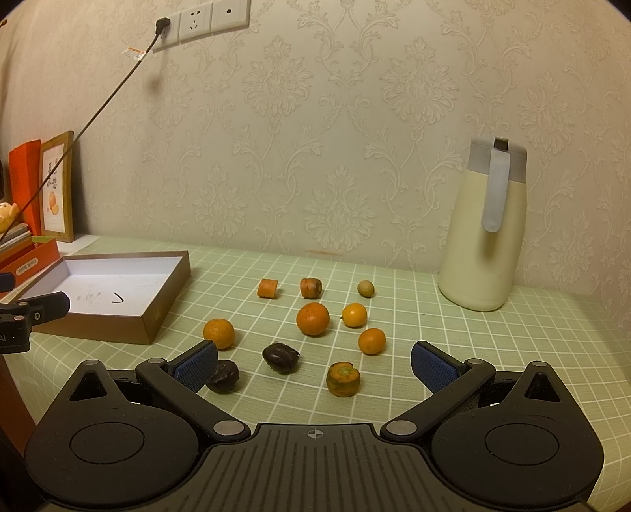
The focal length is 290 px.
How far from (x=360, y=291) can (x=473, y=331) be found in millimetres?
190

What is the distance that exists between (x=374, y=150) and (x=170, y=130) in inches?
18.11

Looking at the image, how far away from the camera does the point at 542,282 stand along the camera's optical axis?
51.4 cm

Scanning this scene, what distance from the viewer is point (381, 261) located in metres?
0.592

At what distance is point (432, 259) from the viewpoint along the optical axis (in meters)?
0.564

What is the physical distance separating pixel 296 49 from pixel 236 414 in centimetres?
59.5

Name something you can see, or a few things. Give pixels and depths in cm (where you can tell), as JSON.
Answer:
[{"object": "pale green fruit", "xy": [366, 289], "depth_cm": 46.2}, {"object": "carrot stub", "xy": [343, 378], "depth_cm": 28.5}, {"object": "cream thermos jug", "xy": [483, 232]}]

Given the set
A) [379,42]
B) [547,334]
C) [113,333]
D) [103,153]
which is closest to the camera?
[113,333]

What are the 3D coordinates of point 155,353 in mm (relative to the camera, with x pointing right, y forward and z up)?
(-206, 330, -104)

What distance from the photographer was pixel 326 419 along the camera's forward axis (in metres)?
0.265

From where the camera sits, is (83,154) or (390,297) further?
(83,154)

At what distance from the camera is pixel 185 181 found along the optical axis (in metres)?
0.614

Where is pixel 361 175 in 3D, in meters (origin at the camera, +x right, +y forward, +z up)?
(0.086, 0.528, 0.182)

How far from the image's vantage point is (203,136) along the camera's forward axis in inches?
21.94

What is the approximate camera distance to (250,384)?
0.993 feet

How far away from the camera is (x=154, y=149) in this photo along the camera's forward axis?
59.5 centimetres

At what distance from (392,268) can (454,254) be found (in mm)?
169

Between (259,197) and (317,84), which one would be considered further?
(259,197)
